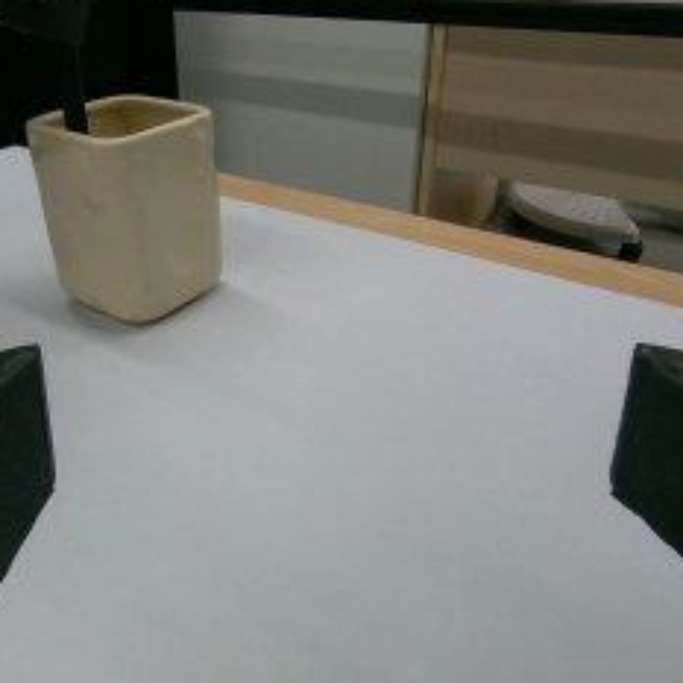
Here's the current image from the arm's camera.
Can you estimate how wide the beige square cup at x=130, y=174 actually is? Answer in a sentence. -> Measured across, the beige square cup at x=130, y=174 comes to 9.6cm.
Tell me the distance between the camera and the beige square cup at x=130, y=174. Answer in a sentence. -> The camera's distance to the beige square cup at x=130, y=174 comes out to 30.9cm.
